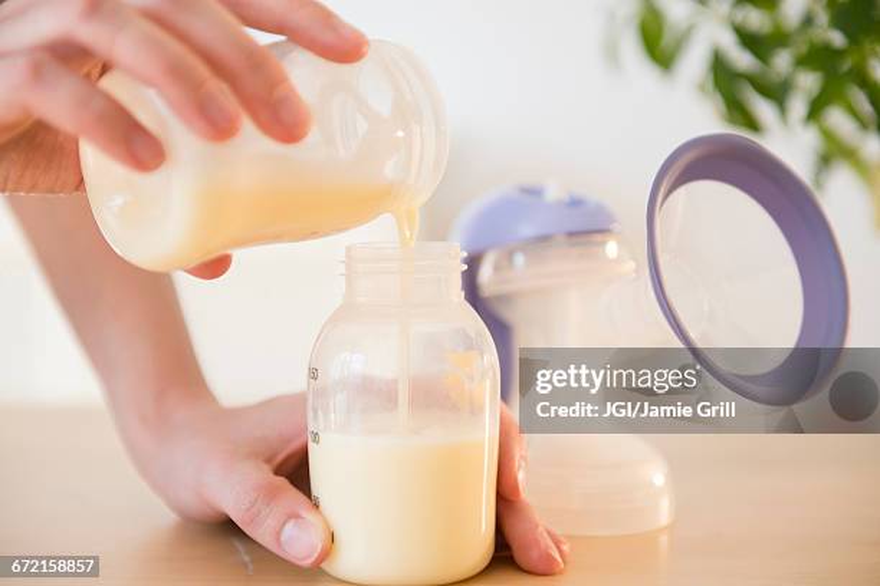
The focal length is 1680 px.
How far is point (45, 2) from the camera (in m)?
0.491
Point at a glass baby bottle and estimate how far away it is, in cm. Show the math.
Pixel: (271, 175)
Edges: (95, 213), (443, 118)
Span in pixels = √((443 - 95)² + (213 - 118)²) = 361 px
Actual span ≈ 11.3 cm
Depth = focal length × actual span / span in pixels = 1680 × 11.3 / 361 = 52.6 cm
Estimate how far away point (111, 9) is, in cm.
47.9
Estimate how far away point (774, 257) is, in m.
0.684
